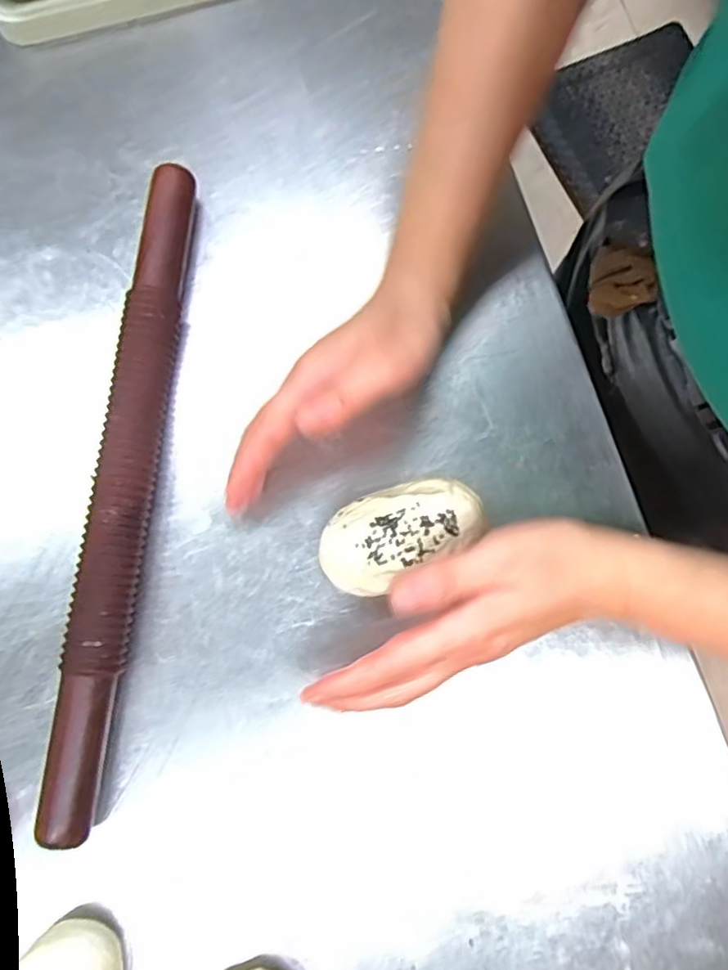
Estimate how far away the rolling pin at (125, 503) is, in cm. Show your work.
Endpoints: (178, 162), (63, 849)
Real size ~ 41.0 cm
Size in pixels = sqrt((178 - 63)**2 + (849 - 162)**2) = 697 px
Focal length ~ 650 px
Distance = focal length * real size / size in pixels = 650 * 41.0 / 697 = 38.2 cm
